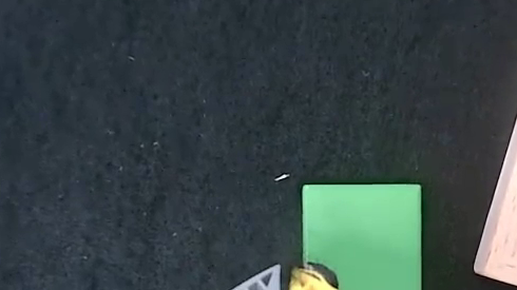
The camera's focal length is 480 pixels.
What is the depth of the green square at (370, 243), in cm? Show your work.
Actual span ≈ 3.5 cm
Edges: (303, 243), (421, 243)
Apparent span = 421 - 303 = 118 px
Depth = focal length × actual span / apparent span = 480 × 3.5 / 118 = 14.2 cm
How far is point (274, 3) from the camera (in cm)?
15.2
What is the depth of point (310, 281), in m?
0.13
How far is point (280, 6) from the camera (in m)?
0.15
